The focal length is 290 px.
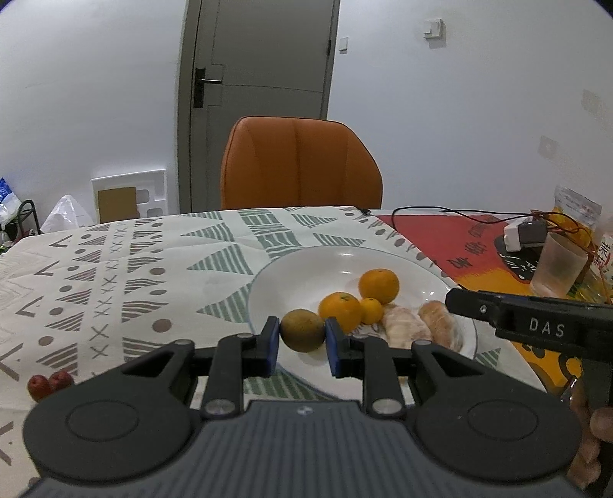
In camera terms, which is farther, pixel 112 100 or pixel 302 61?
pixel 302 61

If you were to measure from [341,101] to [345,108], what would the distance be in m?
0.067

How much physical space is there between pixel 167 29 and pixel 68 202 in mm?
1078

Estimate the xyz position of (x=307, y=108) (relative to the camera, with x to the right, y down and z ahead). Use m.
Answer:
(0.017, -0.894, 1.567)

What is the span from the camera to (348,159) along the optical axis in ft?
2.624

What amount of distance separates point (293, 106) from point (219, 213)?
4.411ft

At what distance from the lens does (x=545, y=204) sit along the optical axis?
569mm

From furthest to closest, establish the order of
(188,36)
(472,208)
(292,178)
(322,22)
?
(322,22), (188,36), (472,208), (292,178)

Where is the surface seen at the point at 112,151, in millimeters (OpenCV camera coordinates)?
(-1075, -583, 1251)

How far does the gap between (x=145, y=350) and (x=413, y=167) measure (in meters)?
1.126

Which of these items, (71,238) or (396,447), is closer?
(396,447)

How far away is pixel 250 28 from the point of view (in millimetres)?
1197

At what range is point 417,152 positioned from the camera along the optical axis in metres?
1.029

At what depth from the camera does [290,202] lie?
77.5 centimetres

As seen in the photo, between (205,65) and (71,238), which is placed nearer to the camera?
(71,238)

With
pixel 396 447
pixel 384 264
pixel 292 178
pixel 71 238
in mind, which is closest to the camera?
pixel 396 447

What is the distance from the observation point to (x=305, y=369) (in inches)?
7.97

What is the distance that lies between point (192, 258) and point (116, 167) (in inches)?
56.24

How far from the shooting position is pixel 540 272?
0.350 m

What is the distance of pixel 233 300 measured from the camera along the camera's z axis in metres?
0.278

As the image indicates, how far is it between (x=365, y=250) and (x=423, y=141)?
2.911ft

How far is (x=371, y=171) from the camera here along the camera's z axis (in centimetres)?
79.5

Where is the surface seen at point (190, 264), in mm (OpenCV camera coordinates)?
(-138, 10, 326)
